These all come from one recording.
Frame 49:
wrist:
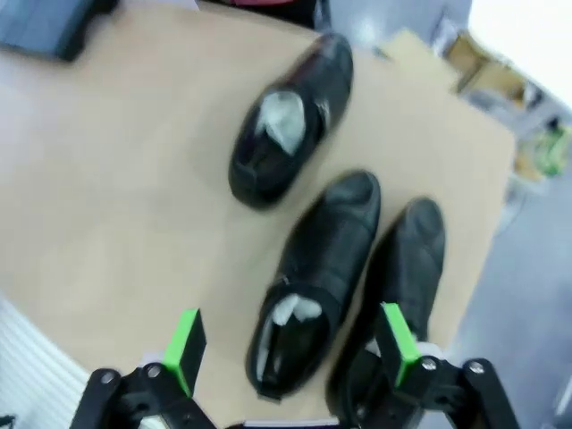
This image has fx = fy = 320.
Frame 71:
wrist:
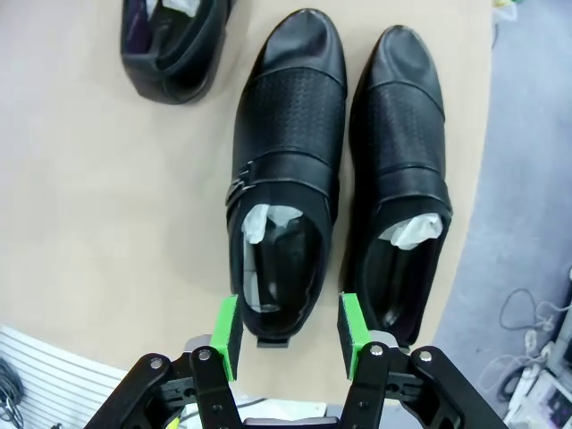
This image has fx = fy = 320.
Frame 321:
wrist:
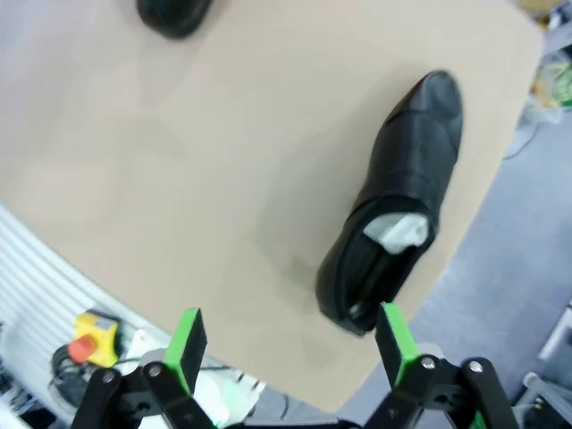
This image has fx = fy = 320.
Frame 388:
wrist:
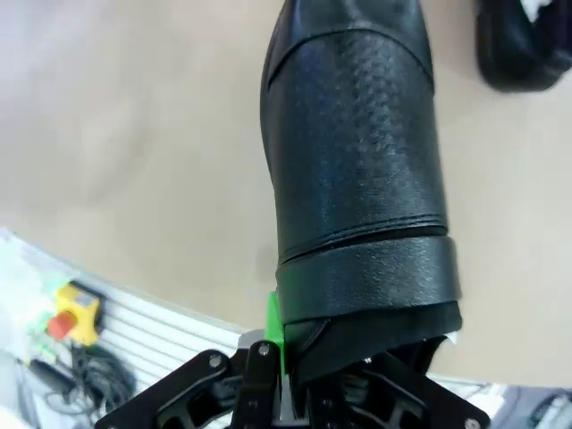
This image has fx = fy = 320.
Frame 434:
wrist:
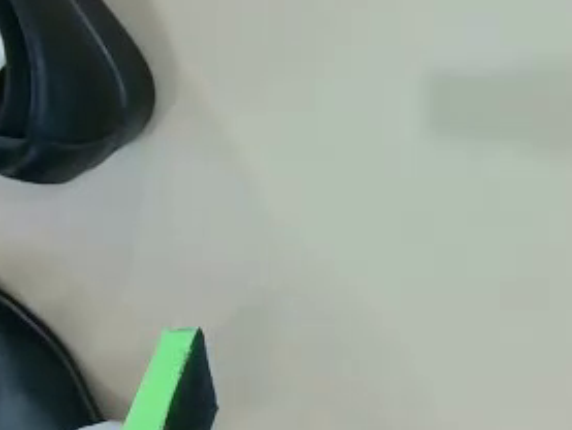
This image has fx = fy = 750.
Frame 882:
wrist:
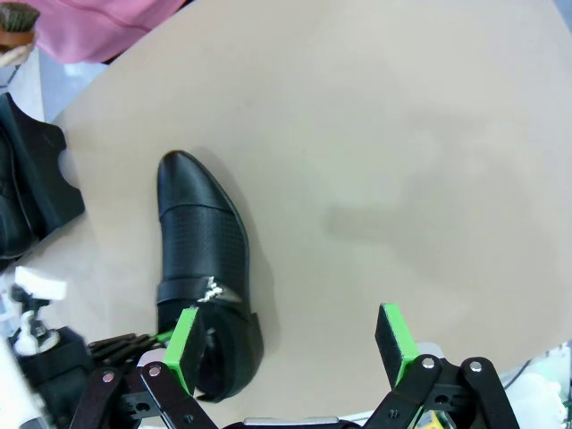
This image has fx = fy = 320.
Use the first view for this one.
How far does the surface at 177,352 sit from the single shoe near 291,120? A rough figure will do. around 29 centimeters
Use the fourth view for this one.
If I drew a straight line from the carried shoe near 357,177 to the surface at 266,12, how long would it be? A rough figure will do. around 24 centimeters
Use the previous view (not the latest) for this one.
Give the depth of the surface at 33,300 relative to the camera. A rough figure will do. around 42 centimeters
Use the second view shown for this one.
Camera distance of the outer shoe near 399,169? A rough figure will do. around 21 centimeters
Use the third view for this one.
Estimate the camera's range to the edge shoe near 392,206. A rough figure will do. around 24 centimeters
